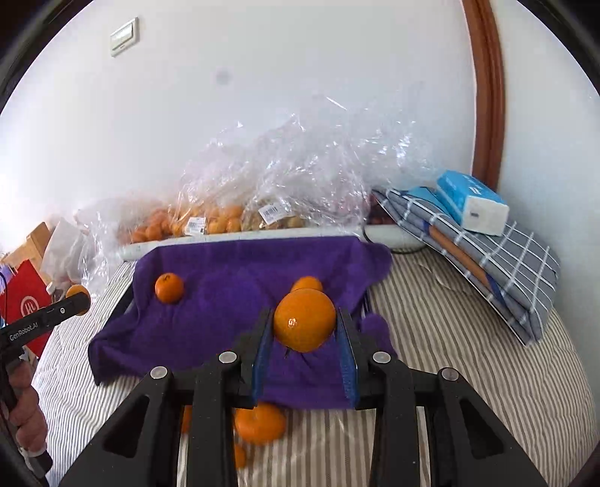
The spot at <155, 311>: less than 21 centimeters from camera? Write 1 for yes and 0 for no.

0

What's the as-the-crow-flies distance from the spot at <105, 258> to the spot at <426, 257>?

Around 58.2 centimeters.

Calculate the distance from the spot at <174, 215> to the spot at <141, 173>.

Around 16.0 centimeters.

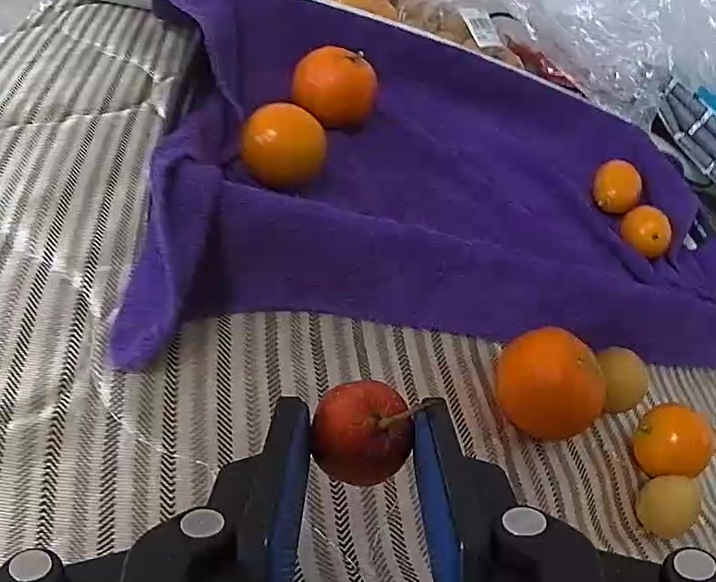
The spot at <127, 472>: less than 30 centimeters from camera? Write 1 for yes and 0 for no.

1

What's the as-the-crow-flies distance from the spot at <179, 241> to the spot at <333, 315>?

Around 6.8 centimeters.

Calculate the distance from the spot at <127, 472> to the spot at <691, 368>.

Around 26.9 centimeters.

